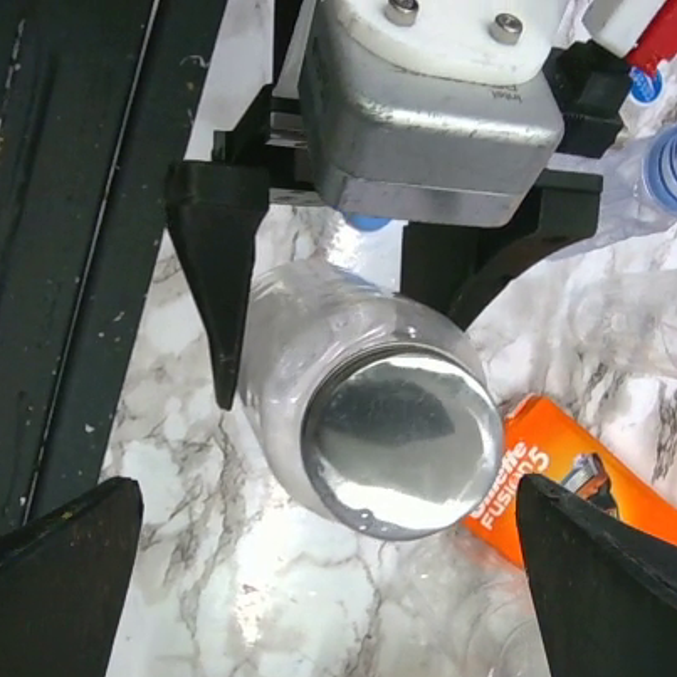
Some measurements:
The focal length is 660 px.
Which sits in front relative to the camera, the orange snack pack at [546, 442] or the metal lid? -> The metal lid.
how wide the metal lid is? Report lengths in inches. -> Around 2.1 in.
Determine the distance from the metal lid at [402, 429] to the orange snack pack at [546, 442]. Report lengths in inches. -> Around 11.5 in.
